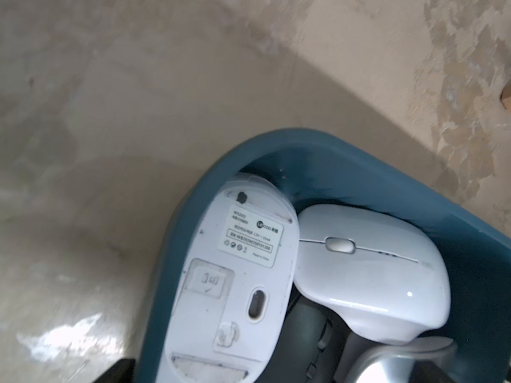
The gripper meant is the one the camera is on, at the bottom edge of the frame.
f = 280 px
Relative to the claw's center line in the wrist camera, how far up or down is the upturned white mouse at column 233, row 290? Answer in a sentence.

It's 0.4 inches up.

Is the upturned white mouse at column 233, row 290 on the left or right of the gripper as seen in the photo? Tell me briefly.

Left!

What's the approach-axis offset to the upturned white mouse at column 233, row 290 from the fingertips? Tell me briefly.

1.1 inches.

